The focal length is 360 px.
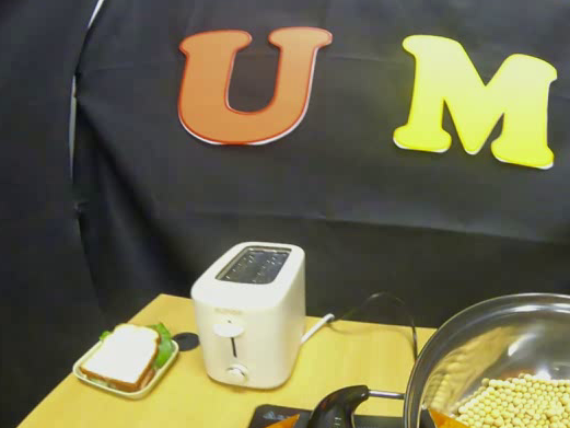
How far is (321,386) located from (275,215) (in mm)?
380

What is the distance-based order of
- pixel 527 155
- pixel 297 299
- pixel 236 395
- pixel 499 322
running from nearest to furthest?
pixel 499 322
pixel 236 395
pixel 297 299
pixel 527 155

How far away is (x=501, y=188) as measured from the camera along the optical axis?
58.7 cm

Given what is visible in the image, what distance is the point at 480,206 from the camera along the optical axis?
0.600 metres

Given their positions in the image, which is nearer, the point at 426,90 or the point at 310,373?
the point at 310,373

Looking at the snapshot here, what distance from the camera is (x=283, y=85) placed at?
0.637 metres

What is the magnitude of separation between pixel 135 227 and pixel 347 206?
1.539 ft

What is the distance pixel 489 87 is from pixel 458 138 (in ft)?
0.468

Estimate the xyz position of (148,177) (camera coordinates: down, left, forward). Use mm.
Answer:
(-95, 296, 711)

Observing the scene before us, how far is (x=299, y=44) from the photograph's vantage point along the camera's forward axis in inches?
24.26

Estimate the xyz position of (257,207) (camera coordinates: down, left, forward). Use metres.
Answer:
(-0.016, 0.054, 0.684)

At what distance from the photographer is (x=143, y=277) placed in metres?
0.765

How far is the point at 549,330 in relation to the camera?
0.585 feet

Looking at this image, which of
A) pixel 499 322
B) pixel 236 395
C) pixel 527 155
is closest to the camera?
pixel 499 322

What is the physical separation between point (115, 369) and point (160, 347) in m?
0.078

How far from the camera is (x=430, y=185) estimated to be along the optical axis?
61.6 centimetres

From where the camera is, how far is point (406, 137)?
623 millimetres

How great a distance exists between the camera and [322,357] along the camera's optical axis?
46.9cm

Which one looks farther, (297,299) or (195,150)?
(195,150)

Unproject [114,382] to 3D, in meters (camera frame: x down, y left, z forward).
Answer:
(0.222, 0.236, 0.363)

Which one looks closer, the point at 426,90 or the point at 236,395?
the point at 236,395

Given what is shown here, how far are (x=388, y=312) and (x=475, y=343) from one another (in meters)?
0.503

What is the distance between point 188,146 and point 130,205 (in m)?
0.203
